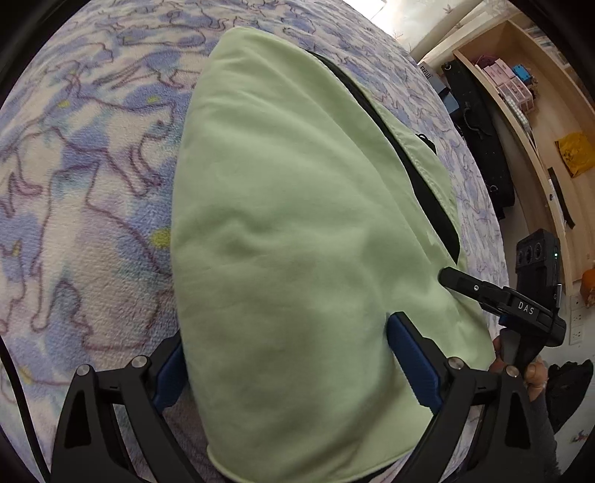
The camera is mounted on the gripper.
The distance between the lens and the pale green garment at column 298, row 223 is 79 mm.
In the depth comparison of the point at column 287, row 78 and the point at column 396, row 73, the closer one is the point at column 287, row 78.
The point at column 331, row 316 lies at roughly 74 mm from the camera.
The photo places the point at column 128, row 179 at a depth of 100 mm.
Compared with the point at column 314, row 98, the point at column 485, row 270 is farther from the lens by 193 mm.
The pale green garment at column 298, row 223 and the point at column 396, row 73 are 560 mm apart.
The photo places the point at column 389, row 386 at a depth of 88 mm.
